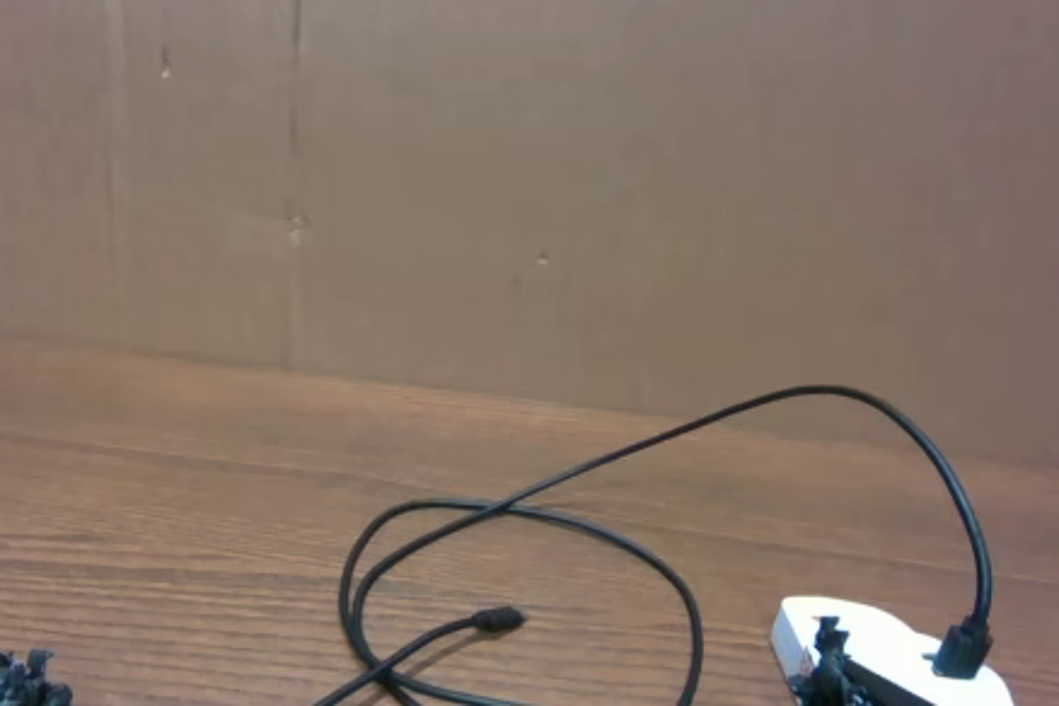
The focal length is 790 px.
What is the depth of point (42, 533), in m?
0.424
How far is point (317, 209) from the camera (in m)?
0.600
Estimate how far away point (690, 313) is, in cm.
59.3
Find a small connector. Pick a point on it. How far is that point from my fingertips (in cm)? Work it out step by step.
Where the fingertips would meet: at (424, 695), depth ≈ 9.5 cm
Small connector: at (968, 641), depth ≈ 28.3 cm
Forward = object depth - fingertip depth = 28.3 - 9.5 = 18.8 cm
Right of the fingertips ≈ 19.8 cm
Down from the fingertips ≈ 5.1 cm
Straight-line distance = √(forward² + right² + down²) = √(18.8² + 19.8² + 5.1²) = 27.8 cm
